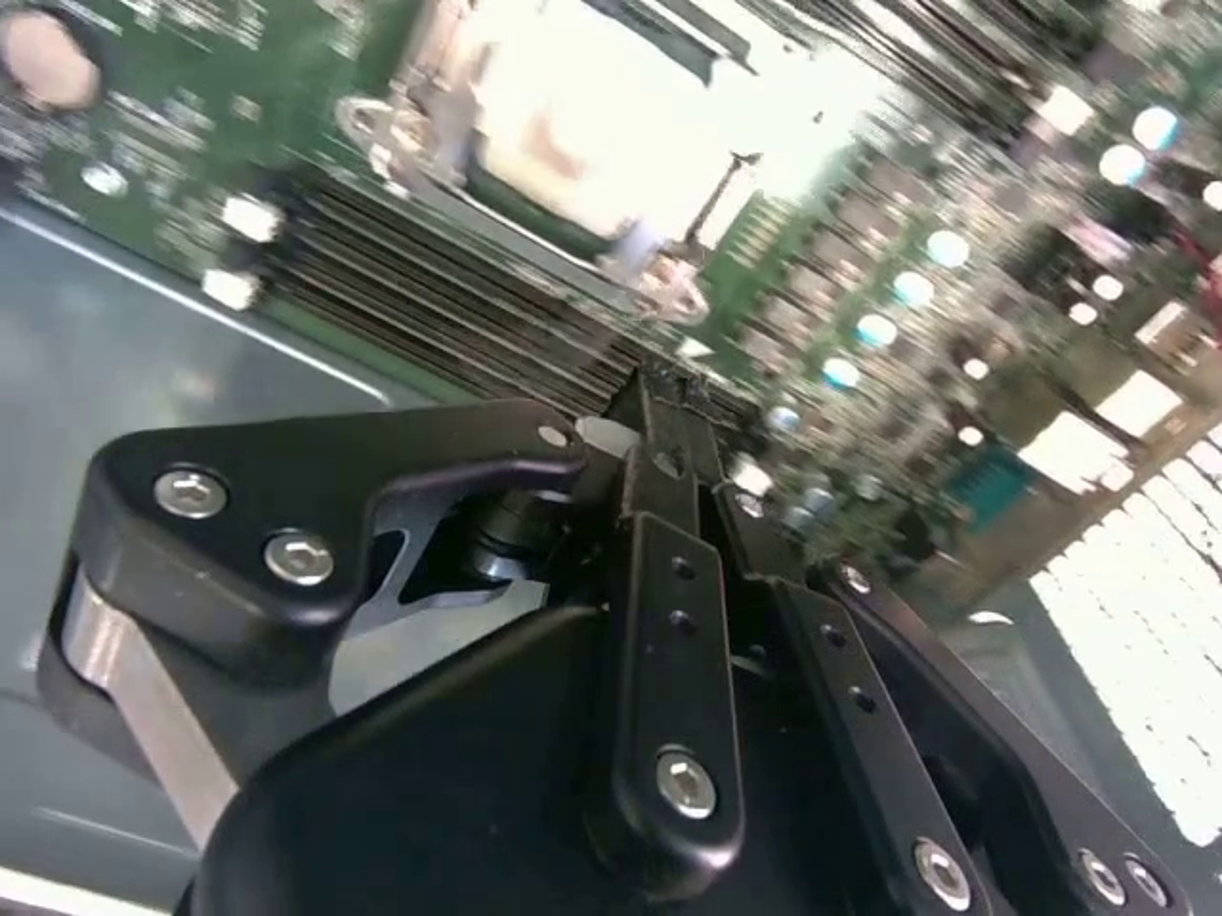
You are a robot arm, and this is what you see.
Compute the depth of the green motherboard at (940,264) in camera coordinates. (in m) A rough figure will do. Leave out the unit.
0.19
